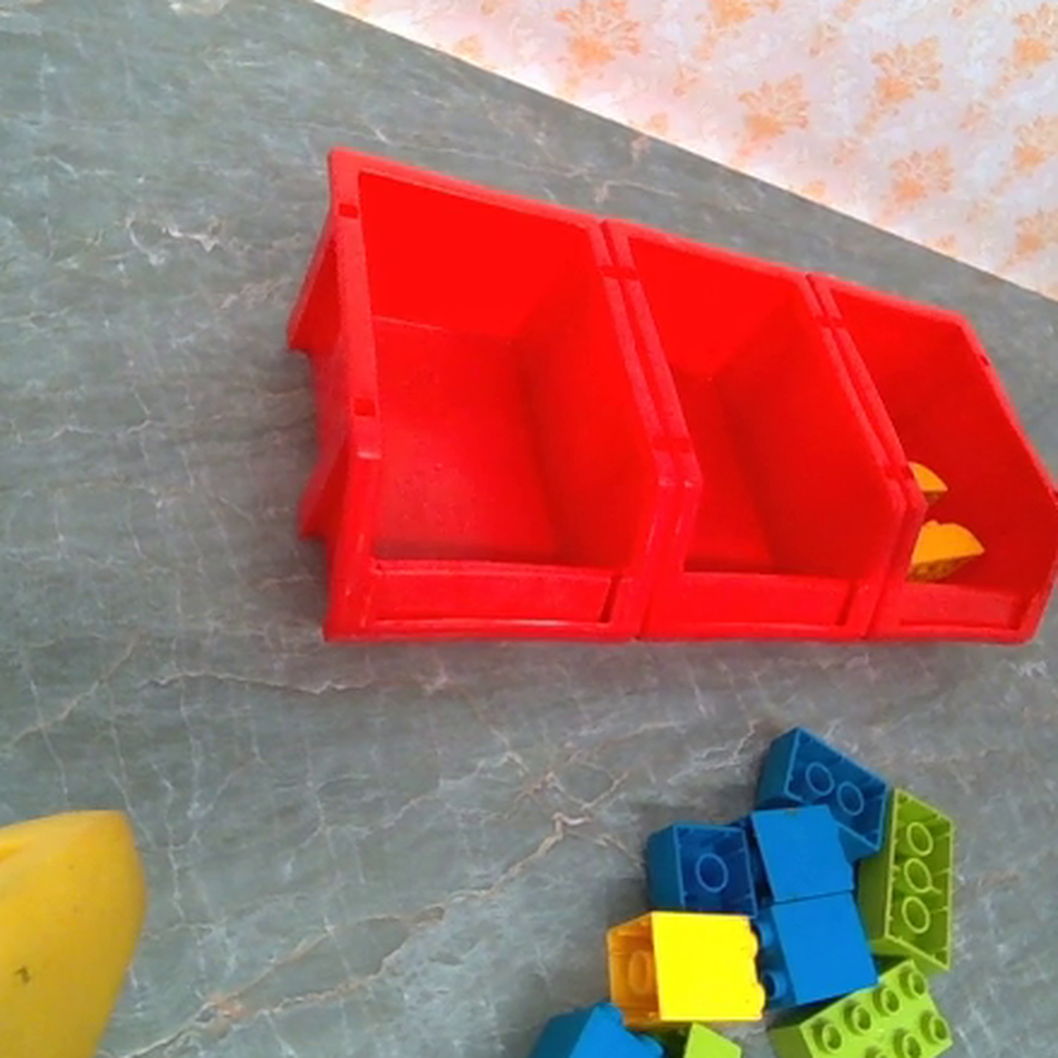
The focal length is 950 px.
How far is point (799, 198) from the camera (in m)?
0.693
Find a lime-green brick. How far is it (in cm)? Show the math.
Position in the image: (910, 876)
Edge pixels: (906, 792), (906, 958)
Size in the image = 958 - 792 = 166 px
Physical size ≈ 6.7 cm
Distance = focal length · physical size / size in the image = 950 · 6.7 / 166 = 38.3 cm
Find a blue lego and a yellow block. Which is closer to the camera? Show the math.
Blue lego: pixel (806, 773), depth ≈ 37.8 cm
Yellow block: pixel (679, 965), depth ≈ 29.9 cm
Comparison: 29.9 < 37.8
Closer to the camera: yellow block
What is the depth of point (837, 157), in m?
0.706
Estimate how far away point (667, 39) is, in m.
0.613
